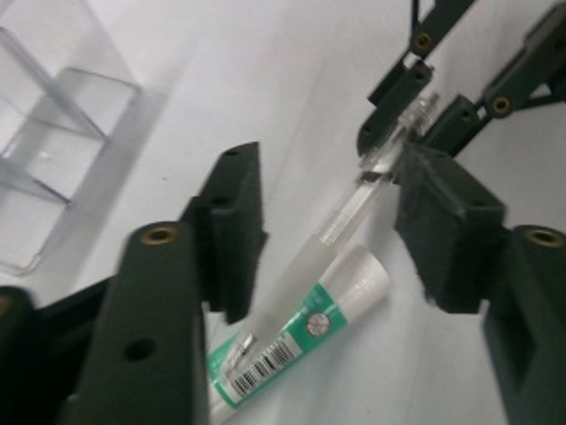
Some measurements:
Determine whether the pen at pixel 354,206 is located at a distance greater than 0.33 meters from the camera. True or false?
False
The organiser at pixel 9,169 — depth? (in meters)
0.174 meters
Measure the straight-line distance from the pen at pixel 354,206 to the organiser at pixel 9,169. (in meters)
0.151 meters
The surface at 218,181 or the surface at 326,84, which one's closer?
The surface at 218,181
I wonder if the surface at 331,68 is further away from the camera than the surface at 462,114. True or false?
True
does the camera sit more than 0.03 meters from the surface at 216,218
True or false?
True
